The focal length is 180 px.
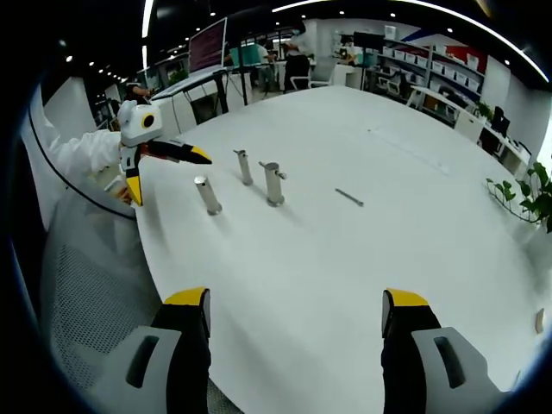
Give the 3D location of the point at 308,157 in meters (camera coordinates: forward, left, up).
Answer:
(0.357, -0.040, 0.109)

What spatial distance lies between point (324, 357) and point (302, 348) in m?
0.03

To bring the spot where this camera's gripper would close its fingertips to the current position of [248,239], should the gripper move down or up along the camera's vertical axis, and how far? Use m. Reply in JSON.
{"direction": "up", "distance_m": 0.025}

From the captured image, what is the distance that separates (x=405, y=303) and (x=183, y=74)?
12.361 feet

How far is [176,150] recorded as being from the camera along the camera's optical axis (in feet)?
0.91

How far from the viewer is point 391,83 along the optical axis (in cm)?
278.6

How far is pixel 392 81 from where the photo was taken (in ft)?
9.10

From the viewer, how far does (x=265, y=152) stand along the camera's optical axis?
1.244 ft

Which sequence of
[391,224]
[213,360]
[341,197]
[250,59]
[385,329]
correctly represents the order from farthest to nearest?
[250,59] > [341,197] > [391,224] > [213,360] > [385,329]

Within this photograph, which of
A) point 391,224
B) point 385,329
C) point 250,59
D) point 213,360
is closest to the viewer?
point 385,329

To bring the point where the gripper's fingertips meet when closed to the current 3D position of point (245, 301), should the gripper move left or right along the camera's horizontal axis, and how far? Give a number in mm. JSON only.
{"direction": "left", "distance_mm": 52}

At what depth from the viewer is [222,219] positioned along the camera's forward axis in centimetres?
26.1

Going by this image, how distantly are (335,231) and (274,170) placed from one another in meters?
0.11

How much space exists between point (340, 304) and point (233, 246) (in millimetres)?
150

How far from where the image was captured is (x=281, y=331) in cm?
15.9

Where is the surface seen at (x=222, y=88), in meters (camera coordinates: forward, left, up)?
(0.720, 0.326, 0.612)

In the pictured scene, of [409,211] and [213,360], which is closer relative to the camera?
[213,360]

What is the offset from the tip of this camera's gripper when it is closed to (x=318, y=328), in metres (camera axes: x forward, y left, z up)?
(0.035, -0.027, -0.059)

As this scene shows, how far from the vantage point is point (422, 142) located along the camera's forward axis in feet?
1.39

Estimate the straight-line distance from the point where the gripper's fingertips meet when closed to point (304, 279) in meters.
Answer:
0.07

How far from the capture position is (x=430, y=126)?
54.7 centimetres

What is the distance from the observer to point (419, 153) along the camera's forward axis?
37.9 centimetres

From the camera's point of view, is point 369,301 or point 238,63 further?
point 238,63

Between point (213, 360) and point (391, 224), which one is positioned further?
point (391, 224)

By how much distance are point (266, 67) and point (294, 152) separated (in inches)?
155.79

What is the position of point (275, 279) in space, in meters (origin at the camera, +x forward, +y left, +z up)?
(0.200, 0.015, -0.077)

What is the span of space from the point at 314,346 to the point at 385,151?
41.3 centimetres
